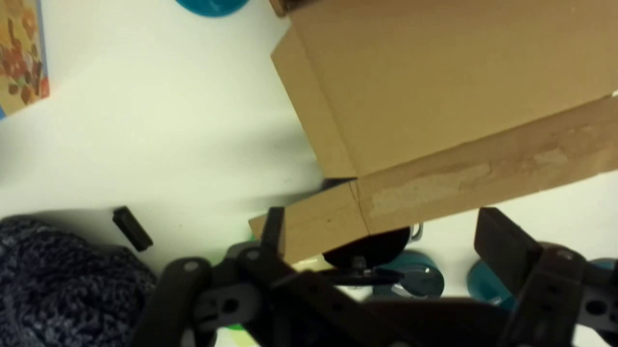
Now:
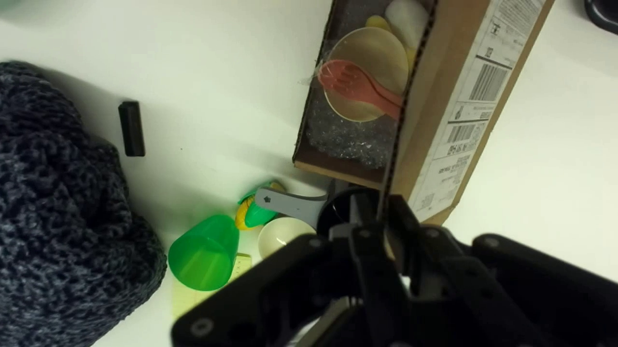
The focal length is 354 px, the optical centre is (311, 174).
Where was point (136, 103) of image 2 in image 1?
[125, 208]
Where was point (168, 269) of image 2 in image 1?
hidden
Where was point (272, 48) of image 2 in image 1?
[216, 119]
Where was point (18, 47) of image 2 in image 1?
[1, 206]
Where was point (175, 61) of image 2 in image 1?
[139, 162]
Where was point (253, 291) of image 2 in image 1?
on the gripper
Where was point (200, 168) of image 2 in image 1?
[203, 233]
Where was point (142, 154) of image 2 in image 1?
[150, 244]
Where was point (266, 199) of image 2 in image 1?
hidden
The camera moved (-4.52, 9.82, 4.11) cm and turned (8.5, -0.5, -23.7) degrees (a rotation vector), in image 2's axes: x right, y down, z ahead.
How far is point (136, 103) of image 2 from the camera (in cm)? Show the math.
Match in image 1: (125, 208)
Lens distortion: small
Corrected for the turn = (125, 208) rotated by (-8.5, 0.5, 23.7) degrees = (119, 182)
Parallax in y = 182 - 103 = 79 px
Pixels from centre = 182 - 174 = 8 px
Depth = (focal length · move down - pixels from centre · move ahead) / parallax = (354 · 9.82 - 8 · 4.11) / 79 = (3476.28 - 32.88) / 79 = 3443.4 / 79 = 43.6 cm
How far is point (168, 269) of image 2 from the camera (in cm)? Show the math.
Match in image 1: hidden, so can't triangulate
Estimated depth ≈ 52.8 cm
